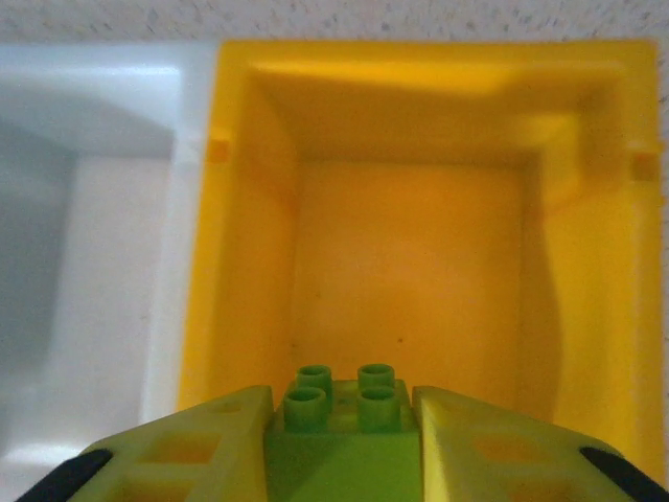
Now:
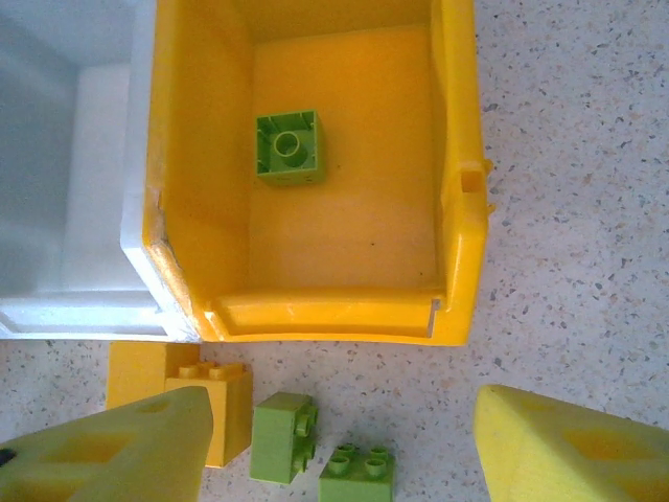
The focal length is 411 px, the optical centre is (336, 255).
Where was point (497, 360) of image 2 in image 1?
out of view
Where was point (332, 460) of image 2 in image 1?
out of view
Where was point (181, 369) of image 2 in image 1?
out of view
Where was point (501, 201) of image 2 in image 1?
hidden
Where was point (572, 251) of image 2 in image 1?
out of view
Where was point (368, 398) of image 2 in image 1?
out of view
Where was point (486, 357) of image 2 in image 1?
out of view
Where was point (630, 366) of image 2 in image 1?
out of view
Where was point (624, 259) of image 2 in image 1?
out of view
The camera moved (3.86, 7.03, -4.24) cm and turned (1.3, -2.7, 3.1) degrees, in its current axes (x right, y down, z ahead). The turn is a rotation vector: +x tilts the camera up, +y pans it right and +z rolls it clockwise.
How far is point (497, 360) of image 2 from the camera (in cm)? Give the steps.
In image 1: out of view, so can't triangulate
Depth by eye ≈ 19.5 cm
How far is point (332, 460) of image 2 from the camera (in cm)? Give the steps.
In image 1: out of view, so can't triangulate
Depth by eye ≈ 18.4 cm
